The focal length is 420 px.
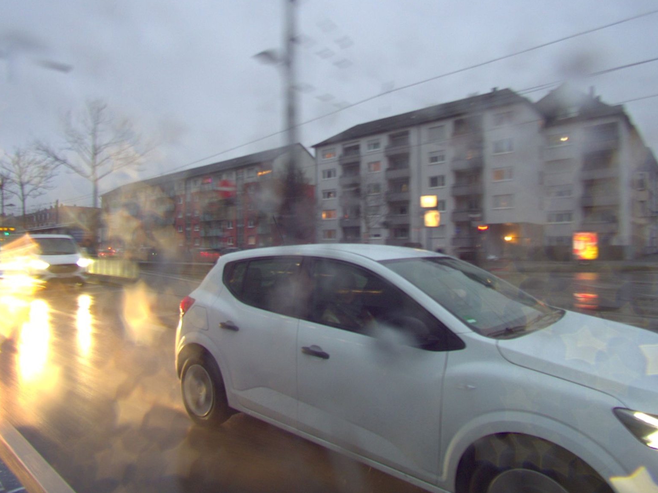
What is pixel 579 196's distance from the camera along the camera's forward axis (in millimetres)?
43939

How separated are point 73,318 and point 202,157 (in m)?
8.14

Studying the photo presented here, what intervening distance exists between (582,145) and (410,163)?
17.0 m

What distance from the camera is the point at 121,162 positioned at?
21.5 metres

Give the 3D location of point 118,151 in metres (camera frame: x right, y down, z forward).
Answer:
(-10.33, -4.54, 20.49)

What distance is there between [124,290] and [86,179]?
876cm

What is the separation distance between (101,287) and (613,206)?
45.9 meters

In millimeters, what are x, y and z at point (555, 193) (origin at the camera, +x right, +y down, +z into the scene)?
(24009, -5450, 45618)

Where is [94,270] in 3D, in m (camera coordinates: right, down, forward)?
(-10.78, 1.08, 19.22)

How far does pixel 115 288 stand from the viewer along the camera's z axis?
614 inches

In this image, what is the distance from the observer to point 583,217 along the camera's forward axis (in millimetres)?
43758

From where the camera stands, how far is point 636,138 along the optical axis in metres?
51.0

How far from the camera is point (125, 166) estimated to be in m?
21.0

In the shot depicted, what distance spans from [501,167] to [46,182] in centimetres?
3911

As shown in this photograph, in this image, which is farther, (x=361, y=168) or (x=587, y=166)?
(x=361, y=168)

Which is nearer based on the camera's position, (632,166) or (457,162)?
(457,162)

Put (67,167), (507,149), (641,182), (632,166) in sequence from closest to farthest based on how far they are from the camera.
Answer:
(67,167), (507,149), (632,166), (641,182)

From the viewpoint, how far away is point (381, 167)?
5108 cm

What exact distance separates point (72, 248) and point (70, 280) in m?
1.16

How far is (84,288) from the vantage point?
1556 cm

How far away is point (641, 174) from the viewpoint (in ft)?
171

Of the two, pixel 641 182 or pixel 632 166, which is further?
pixel 641 182

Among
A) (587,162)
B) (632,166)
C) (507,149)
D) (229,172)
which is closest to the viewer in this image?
(507,149)
